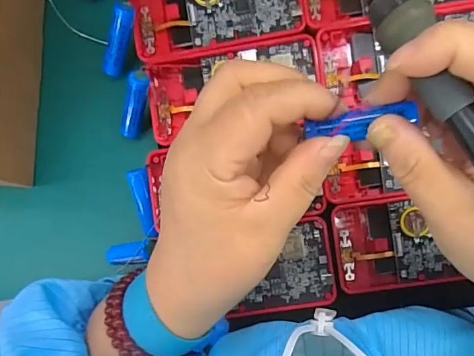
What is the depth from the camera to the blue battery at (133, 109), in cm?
31.6
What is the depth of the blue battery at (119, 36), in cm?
32.0
